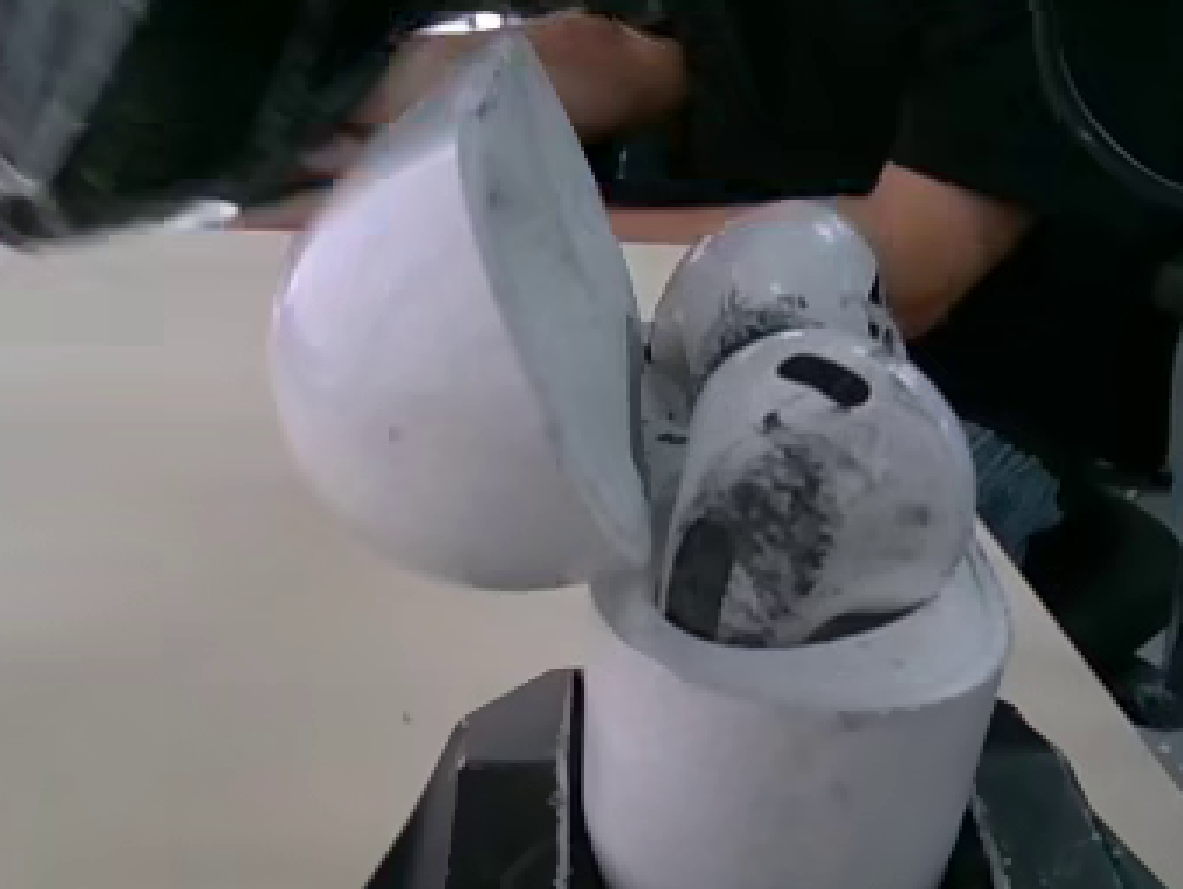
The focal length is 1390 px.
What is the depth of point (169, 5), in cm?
7.3
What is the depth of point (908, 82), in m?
0.87
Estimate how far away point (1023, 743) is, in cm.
7.9
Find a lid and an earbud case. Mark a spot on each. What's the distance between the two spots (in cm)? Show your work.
Lid: at (442, 365), depth ≈ 5.7 cm
Earbud case: at (771, 841), depth ≈ 6.4 cm
Offset in the image plane ≈ 2.5 cm
Depth offset = 6.4 - 5.7 = 0.7 cm
Straight-line distance = √(offset in the image plane² + depth offset²) = √(2.5² + 0.7²) = 2.6 cm
